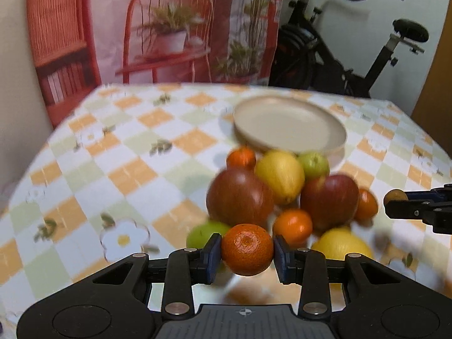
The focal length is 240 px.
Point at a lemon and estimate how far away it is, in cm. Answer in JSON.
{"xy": [279, 168], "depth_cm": 25.0}
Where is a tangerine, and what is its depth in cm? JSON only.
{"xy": [242, 157], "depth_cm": 28.9}
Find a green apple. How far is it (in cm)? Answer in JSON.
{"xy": [199, 236], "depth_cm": 19.0}
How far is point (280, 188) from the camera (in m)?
0.246
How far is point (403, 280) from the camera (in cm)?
6.5
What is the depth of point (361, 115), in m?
0.500
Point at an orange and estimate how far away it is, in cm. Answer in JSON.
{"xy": [247, 244], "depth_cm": 13.6}
